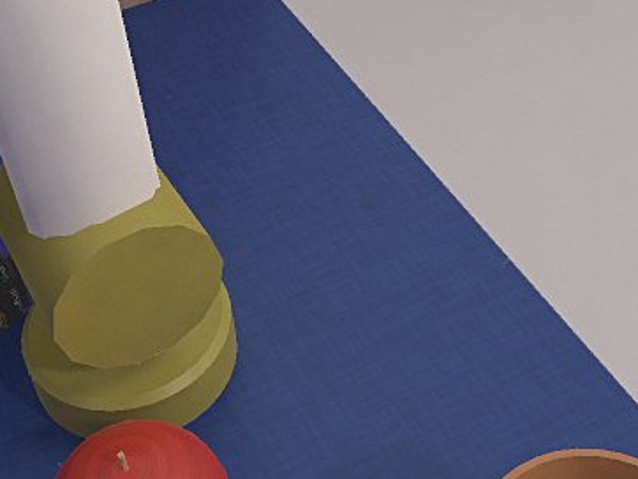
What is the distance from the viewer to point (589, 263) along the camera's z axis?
1.397 m

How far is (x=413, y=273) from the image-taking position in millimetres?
571

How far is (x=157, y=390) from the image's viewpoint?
48.5 cm

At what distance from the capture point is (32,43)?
35.8 centimetres

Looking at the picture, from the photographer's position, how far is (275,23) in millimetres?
742
